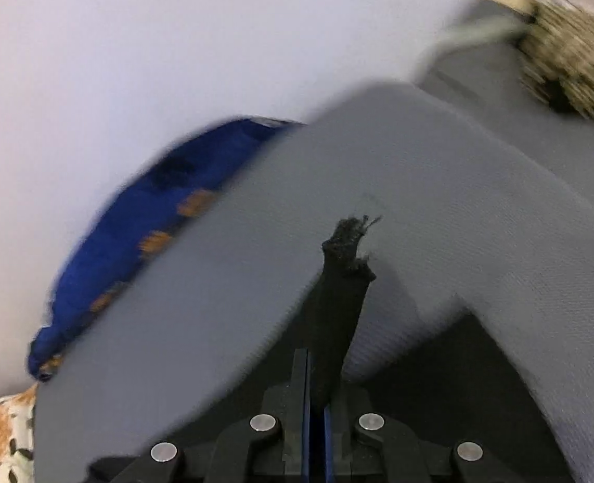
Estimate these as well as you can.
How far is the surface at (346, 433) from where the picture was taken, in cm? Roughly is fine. 7 cm.
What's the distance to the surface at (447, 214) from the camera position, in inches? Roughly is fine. 9 in.
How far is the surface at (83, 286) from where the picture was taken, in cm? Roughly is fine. 51 cm.
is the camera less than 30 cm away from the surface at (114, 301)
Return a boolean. False
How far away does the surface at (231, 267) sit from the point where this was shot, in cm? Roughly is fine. 35 cm.
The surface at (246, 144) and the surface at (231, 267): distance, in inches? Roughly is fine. 9 in.
